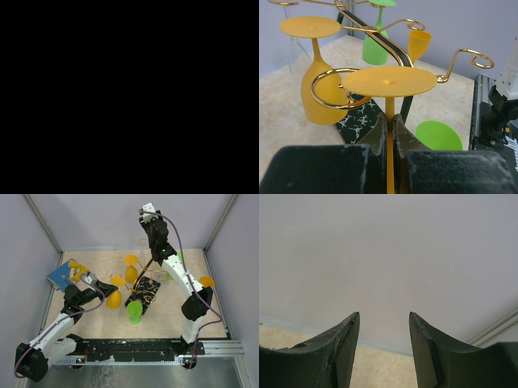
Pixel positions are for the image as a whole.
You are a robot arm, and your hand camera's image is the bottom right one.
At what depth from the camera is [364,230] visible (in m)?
0.336

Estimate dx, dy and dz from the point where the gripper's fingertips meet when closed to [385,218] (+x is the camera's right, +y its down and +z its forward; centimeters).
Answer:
(-0.3, -17.0, 16.9)

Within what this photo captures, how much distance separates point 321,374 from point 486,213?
1.264ft

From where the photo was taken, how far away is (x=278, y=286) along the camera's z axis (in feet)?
1.431

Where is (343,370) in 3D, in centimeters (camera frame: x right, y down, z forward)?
(-2.6, 4.6, 9.2)

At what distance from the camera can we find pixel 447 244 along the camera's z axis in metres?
0.357

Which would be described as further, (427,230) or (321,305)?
(321,305)

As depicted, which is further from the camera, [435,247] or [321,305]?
[321,305]

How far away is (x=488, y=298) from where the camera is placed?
0.471 metres

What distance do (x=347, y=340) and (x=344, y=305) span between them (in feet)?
1.319

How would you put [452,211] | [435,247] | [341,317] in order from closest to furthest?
[452,211] → [435,247] → [341,317]

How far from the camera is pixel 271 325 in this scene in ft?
1.651

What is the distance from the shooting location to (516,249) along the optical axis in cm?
36.5

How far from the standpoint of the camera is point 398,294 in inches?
18.05

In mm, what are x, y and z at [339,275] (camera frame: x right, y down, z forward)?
(-129, -44, 413)

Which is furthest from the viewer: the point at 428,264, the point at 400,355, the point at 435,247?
the point at 400,355

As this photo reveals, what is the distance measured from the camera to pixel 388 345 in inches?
24.81

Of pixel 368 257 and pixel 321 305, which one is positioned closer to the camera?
pixel 368 257

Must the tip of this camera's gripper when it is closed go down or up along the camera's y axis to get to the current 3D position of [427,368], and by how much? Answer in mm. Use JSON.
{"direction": "down", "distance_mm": 21}

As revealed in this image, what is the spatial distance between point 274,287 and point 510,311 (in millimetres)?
721

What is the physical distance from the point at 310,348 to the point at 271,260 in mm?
414

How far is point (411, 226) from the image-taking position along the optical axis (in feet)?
1.082

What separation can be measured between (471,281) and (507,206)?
18.5 centimetres

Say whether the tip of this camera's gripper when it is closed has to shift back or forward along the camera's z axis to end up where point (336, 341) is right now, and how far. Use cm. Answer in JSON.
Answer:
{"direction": "back", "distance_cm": 6.9}

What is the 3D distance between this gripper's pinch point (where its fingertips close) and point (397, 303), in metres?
0.335

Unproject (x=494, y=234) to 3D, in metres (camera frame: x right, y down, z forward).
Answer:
(0.231, -0.126, 0.341)

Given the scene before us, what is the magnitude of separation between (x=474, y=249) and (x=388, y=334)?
0.395 metres
